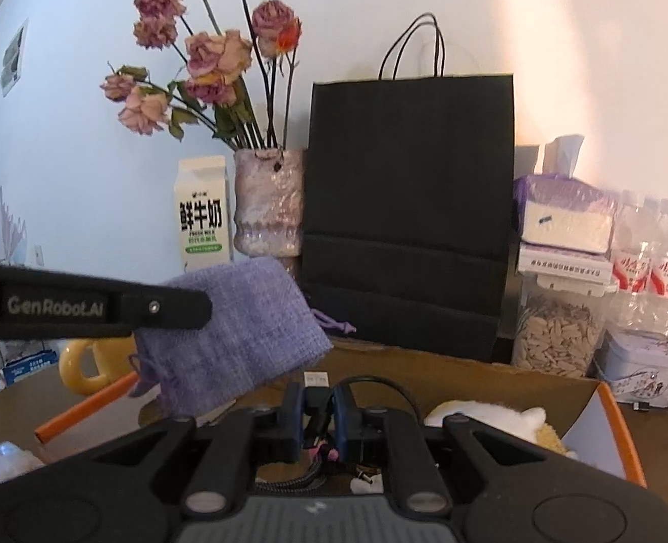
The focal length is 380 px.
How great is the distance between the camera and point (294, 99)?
568mm

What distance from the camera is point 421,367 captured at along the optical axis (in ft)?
0.953

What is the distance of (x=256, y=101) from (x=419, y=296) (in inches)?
14.43

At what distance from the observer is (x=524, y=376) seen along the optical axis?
25.6 cm

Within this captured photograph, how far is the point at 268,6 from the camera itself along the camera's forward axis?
357 mm

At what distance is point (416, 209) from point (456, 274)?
0.084 m

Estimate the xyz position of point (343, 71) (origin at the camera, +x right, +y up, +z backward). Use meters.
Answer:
(0.017, 0.310, -0.523)

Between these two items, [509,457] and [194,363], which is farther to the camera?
[194,363]

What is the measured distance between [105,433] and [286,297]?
0.155 meters

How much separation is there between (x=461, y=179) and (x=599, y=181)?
217mm

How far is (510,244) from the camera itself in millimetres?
367

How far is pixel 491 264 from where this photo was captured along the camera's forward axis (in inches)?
14.92

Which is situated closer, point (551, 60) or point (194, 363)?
point (194, 363)

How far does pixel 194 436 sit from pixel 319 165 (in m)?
0.418

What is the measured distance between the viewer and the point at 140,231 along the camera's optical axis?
2.717 feet

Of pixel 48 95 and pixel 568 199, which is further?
pixel 48 95

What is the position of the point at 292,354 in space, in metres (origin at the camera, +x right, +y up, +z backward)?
(-0.022, -0.043, -0.192)

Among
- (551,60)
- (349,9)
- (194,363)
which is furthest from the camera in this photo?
(349,9)

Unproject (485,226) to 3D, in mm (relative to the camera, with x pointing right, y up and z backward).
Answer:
(160, 50, -374)

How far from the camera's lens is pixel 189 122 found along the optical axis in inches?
19.03

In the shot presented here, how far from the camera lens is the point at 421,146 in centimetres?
39.5

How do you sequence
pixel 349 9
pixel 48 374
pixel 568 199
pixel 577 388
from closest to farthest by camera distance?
pixel 577 388
pixel 568 199
pixel 48 374
pixel 349 9

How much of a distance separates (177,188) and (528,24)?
54.3 cm
